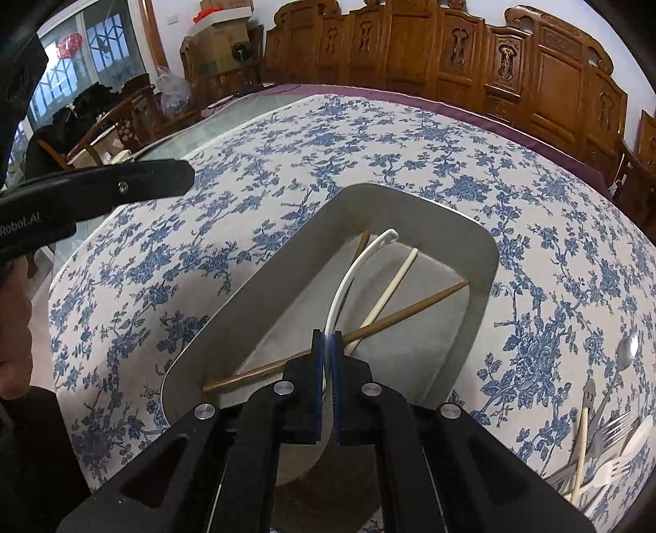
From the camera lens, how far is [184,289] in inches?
8.32

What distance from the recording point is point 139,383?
6.17 inches

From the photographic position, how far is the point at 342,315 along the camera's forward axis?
178 millimetres

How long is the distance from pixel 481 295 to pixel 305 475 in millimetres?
157

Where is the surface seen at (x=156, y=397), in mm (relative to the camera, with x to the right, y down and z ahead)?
(-135, 96, 151)

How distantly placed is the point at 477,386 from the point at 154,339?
258 mm

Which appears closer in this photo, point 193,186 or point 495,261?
point 495,261

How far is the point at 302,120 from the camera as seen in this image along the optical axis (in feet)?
1.431

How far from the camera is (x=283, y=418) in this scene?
7.0cm

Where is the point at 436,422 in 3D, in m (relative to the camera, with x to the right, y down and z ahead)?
(0.034, 0.045, 0.063)

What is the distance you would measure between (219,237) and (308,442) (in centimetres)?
23.0

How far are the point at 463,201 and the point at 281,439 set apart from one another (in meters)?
0.278

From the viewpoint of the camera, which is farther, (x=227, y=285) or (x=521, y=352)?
(x=227, y=285)

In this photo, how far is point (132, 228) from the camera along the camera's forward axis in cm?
28.9

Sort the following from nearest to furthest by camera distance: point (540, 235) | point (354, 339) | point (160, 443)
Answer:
point (160, 443) → point (354, 339) → point (540, 235)

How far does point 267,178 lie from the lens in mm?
306

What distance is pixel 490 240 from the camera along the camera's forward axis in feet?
0.461
